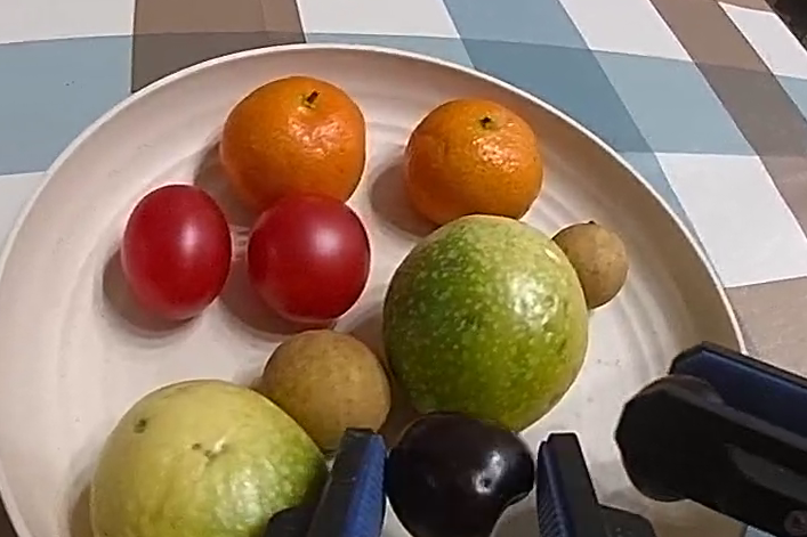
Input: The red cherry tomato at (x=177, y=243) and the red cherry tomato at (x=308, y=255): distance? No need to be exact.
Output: 3 cm
